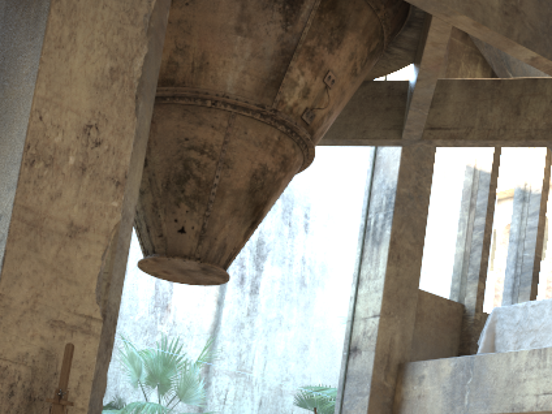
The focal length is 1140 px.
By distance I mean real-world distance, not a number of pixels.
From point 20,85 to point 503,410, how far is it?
7.90m

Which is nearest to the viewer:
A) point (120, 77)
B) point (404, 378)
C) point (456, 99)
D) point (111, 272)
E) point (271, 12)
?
point (120, 77)

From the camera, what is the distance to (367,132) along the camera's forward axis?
12.1 meters

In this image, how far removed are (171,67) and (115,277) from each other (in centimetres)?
236

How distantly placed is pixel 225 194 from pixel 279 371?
46081mm

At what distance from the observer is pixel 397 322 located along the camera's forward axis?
1437 cm

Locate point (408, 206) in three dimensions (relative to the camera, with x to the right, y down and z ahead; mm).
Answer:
(1655, 14, 14814)

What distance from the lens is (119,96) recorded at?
648 cm

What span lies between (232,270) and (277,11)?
156 feet

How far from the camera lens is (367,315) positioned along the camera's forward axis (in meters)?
14.4

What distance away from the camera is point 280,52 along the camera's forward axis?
9.69 m

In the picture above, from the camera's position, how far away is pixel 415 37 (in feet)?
37.2

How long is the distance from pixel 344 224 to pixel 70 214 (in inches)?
2142

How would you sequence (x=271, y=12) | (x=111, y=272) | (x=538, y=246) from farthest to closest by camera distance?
1. (x=538, y=246)
2. (x=271, y=12)
3. (x=111, y=272)

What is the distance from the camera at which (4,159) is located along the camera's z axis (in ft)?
20.6

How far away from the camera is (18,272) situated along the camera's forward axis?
5.91 m

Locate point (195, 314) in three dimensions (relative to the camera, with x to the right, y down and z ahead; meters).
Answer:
(-3.86, 5.16, 55.38)

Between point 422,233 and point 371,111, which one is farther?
point 422,233

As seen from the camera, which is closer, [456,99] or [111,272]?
[111,272]

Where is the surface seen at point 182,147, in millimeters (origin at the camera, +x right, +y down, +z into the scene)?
(-777, -483, 9676)

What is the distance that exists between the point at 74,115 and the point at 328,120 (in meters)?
4.46

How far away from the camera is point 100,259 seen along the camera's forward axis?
6.21 meters

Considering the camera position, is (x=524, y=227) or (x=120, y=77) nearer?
(x=120, y=77)
